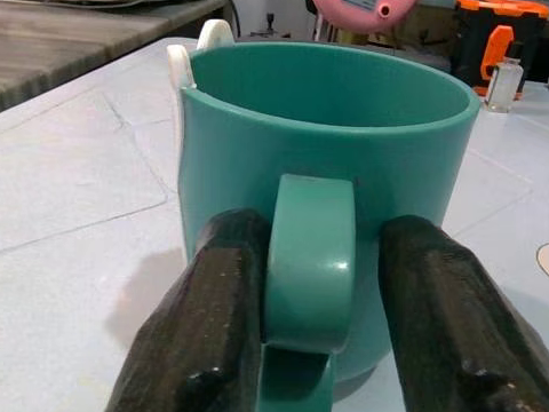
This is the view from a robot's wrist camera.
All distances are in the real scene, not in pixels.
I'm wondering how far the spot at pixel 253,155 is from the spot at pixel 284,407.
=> Looks like 2.0 in.
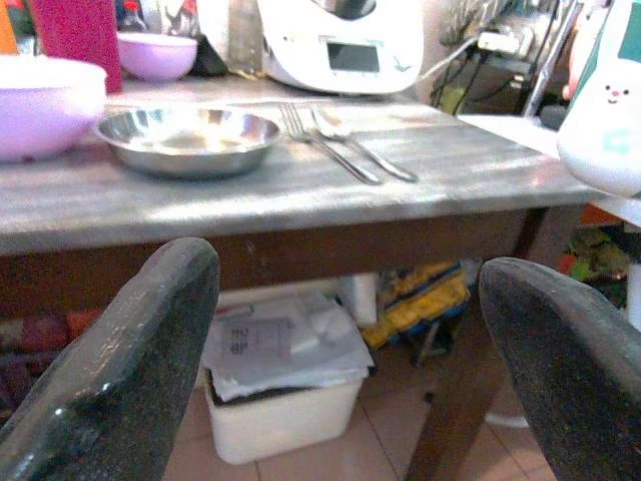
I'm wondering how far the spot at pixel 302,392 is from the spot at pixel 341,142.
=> Looks like 20.3 in.
